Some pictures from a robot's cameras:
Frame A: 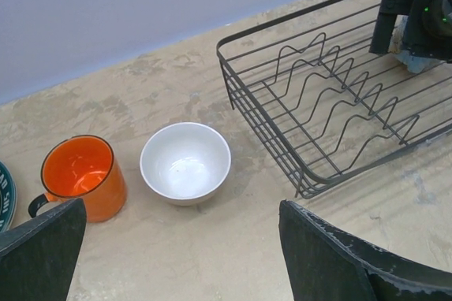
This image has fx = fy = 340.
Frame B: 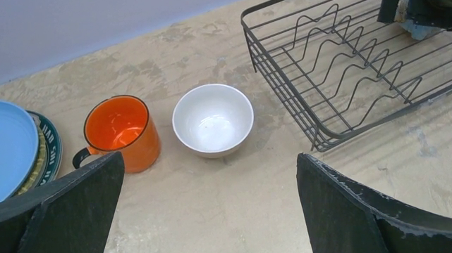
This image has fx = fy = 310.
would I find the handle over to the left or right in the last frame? left
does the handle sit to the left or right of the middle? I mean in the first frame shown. left
